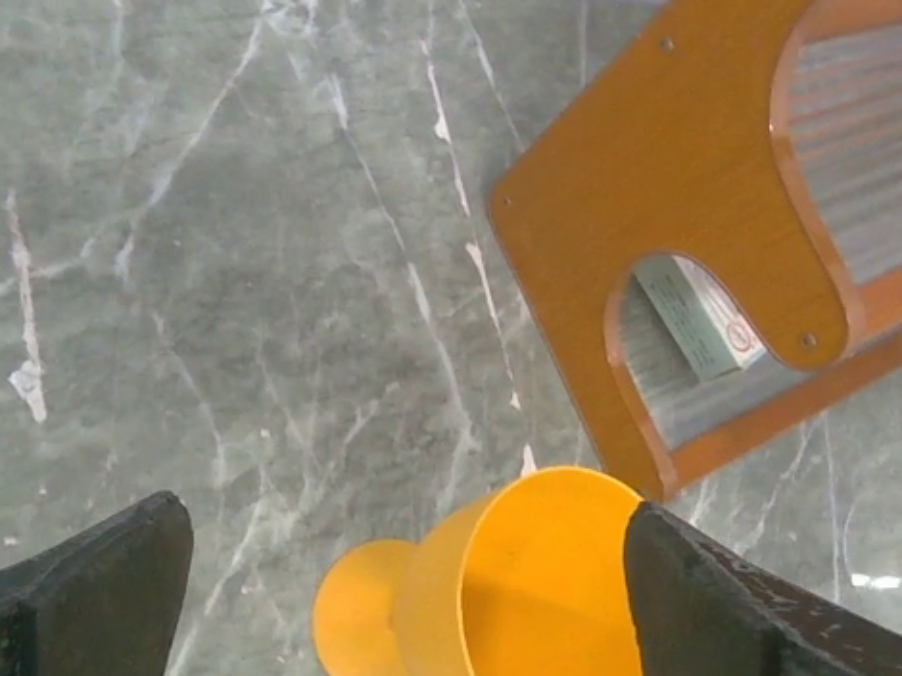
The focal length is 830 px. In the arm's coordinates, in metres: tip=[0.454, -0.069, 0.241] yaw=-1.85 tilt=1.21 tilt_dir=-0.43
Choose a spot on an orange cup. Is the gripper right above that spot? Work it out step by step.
Orange cup: pixel (490, 623)
Where the gripper would land: (217, 592)
Offset right in the picture ≈ 0.096 m
Offset up in the picture ≈ -0.012 m
Picture right, in the arm's axes = (cos(yaw), sin(yaw)) = (cos(-1.85), sin(-1.85)) = (-0.276, -0.961)
Picture up, in the arm's axes = (-sin(yaw), cos(yaw)) = (0.961, -0.276)
Move = offset right × picture right + offset up × picture up = 0.096 × (-0.276, -0.961) + (-0.012) × (0.961, -0.276) = (-0.038, -0.089) m
New position = tip + move = (0.454, -0.069) + (-0.038, -0.089) = (0.416, -0.158) m
Length of the move = √((-0.038)² + (-0.089)²) = 0.097 m
Lined up (within 0.02 m)? 0.097 ≥ 0.02, so no
